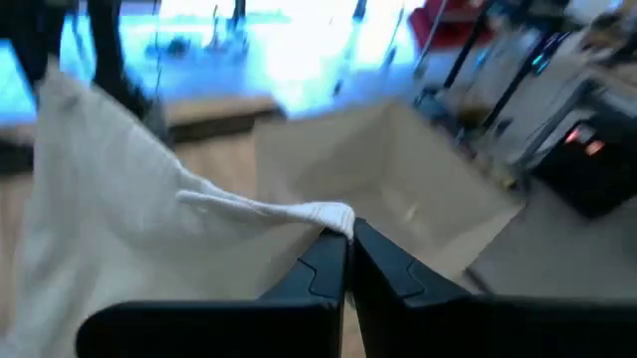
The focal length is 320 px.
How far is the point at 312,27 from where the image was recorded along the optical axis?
12.394ft

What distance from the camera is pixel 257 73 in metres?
2.782

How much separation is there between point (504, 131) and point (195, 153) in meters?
2.922

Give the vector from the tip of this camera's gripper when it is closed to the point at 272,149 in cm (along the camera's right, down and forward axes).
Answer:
(-9.0, -7.1, 44.0)

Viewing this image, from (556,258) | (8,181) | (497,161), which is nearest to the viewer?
(8,181)

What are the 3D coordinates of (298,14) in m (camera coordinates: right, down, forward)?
(-0.238, -1.897, 3.650)

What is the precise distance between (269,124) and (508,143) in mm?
2812

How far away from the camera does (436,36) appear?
2951 millimetres

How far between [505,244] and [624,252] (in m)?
0.896

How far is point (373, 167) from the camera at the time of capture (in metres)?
0.702

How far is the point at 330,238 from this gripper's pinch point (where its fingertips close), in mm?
24

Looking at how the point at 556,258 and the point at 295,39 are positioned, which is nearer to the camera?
the point at 556,258

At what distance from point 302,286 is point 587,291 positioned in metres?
2.385

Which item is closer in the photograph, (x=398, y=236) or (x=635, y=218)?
(x=398, y=236)

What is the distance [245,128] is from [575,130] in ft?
7.927

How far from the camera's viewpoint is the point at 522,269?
1.805 m

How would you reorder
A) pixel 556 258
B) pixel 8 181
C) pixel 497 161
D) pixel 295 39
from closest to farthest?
pixel 8 181 → pixel 556 258 → pixel 497 161 → pixel 295 39

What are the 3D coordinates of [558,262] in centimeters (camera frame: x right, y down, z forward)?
(144.1, 49.1, 190.7)

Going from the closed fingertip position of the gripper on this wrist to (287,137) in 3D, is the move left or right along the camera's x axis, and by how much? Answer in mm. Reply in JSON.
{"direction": "left", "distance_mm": 65}

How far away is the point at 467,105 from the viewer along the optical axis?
2.487 meters

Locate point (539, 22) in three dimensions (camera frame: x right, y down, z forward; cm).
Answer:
(137.3, -98.2, 197.2)

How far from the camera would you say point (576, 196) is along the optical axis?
2.234m

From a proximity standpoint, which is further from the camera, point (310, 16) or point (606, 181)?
point (310, 16)

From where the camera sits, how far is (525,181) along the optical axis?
7.889 feet

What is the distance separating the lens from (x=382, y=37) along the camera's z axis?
372.7cm

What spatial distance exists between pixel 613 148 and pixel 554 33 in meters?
0.847

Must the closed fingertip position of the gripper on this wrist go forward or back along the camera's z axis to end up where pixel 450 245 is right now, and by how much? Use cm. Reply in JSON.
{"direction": "forward", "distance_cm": 31.6}
